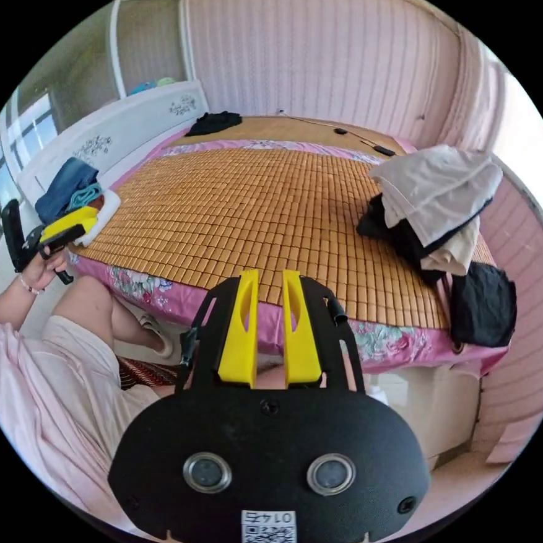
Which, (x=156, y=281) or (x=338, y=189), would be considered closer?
(x=156, y=281)

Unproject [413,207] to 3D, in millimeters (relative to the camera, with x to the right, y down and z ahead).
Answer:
(332, -148, 310)

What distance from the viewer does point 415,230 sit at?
32.4cm

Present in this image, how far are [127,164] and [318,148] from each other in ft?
4.464

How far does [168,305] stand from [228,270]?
0.205m

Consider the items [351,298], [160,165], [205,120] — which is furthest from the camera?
[205,120]

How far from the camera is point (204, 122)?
116.7 centimetres

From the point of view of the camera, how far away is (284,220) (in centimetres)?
53.2

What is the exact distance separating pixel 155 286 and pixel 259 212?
0.404 metres

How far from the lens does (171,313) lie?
1.451ft

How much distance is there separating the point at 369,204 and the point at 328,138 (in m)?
0.818

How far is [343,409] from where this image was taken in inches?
1.67

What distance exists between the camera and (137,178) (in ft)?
2.676

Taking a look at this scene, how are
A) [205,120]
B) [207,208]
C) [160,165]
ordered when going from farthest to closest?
1. [205,120]
2. [160,165]
3. [207,208]

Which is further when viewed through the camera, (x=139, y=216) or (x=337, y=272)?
(x=139, y=216)

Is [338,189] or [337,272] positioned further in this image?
[338,189]

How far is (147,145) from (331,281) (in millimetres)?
1643

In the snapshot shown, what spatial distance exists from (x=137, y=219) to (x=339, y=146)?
122.8 cm

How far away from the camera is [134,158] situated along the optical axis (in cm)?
90.8

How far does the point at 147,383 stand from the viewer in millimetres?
360

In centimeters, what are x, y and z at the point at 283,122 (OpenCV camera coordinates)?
(11.9, -133.3, 123.1)

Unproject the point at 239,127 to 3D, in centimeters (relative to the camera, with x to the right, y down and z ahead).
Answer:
(-26.6, -121.3, 116.4)

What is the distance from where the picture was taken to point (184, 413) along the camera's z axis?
0.040 metres
